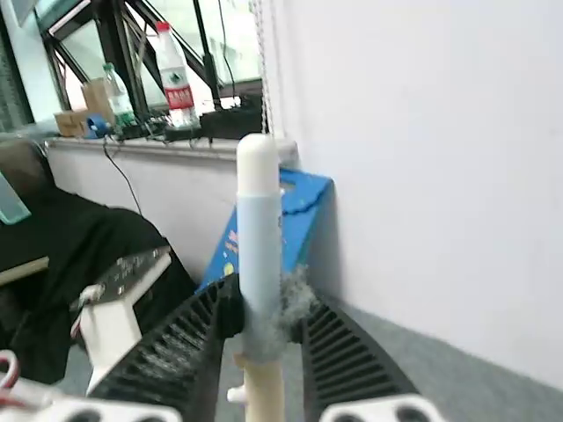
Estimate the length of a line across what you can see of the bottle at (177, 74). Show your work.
Actual span ≈ 5.7 cm
Edges: (161, 78), (187, 72)
Span in the image = √((187 - 161)² + (78 - 72)²) = 27 px
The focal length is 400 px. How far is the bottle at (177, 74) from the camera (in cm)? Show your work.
Distance from the camera = focal length · actual span / span in the image = 400 · 5.7 / 27 = 84.4 cm
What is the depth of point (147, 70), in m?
1.289
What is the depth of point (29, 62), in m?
1.763
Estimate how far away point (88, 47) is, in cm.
158.0
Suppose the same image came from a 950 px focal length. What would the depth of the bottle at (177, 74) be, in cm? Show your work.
Distance from the camera = focal length · actual span / span in the image = 950 · 5.7 / 27 = 200.6 cm
